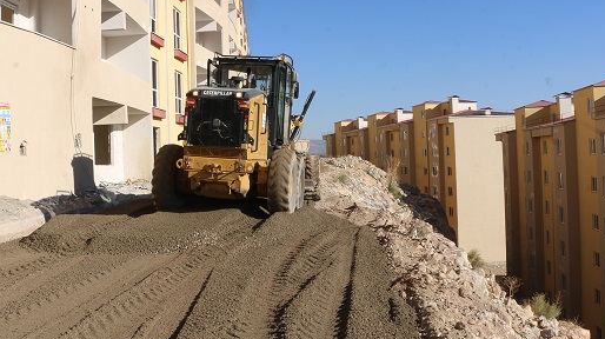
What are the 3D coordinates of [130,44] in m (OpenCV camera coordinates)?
(-6.46, -4.69, 23.49)

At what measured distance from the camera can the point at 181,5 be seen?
29881mm

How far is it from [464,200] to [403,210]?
37400 millimetres

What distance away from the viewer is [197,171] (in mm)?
11823

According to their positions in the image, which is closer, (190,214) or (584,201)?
(190,214)

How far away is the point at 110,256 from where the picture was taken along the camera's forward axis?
31.7 feet

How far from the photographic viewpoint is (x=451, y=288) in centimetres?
771

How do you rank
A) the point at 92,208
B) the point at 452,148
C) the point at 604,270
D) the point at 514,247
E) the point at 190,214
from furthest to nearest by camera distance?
the point at 452,148 > the point at 514,247 > the point at 604,270 > the point at 92,208 > the point at 190,214

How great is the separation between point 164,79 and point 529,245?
95.2ft

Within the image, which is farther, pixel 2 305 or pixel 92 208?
pixel 92 208

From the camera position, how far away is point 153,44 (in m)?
24.9

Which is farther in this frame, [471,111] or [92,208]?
[471,111]

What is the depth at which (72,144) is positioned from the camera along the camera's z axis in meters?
16.5

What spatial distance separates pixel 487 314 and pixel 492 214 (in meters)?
52.7

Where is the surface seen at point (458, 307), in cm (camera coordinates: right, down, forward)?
(168, 149, 693)

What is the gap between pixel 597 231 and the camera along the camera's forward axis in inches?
1314

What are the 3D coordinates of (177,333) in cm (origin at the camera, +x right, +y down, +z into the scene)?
(-117, 154, 595)

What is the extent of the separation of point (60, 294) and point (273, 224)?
4.15m

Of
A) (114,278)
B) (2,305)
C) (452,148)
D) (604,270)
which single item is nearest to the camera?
(2,305)

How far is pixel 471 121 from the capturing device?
57.7m

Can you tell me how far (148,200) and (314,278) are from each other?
8.69 meters

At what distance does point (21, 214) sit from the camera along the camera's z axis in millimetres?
12398

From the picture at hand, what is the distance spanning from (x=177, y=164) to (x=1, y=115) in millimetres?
4144
